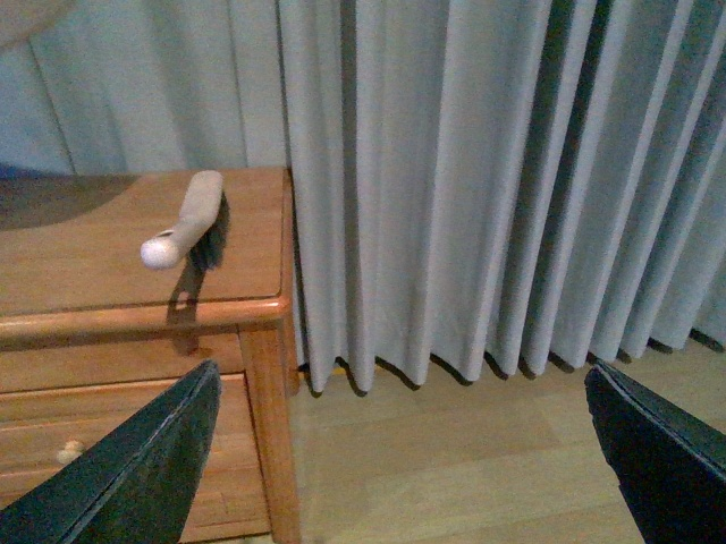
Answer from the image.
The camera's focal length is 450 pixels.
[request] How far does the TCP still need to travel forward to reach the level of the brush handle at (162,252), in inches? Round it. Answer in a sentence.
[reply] Along where the gripper points, the separation between its tips and the brush handle at (162,252) is 10 inches.
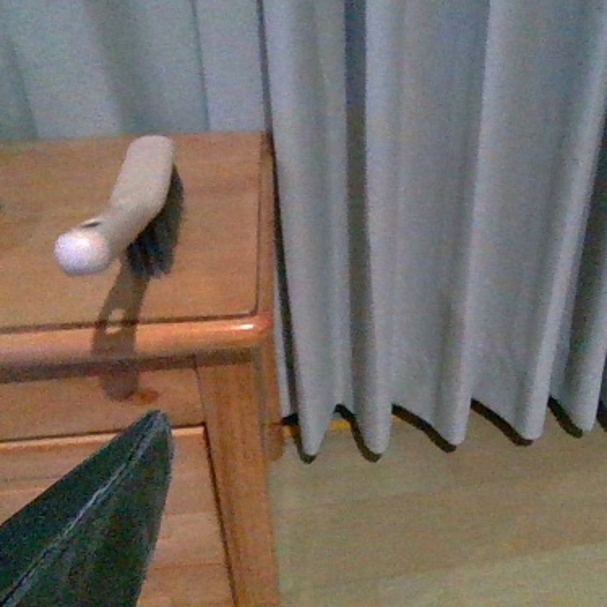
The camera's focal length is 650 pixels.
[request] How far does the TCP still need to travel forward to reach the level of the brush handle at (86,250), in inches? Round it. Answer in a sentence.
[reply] Along where the gripper points, the separation between its tips and the brush handle at (86,250) is 10 inches.
